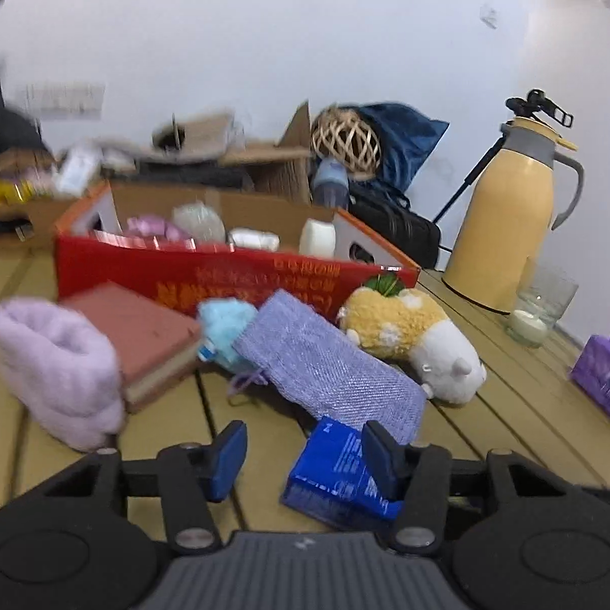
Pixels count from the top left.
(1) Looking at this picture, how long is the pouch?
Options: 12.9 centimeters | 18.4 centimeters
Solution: 12.9 centimeters
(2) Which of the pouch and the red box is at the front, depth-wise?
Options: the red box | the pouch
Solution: the pouch
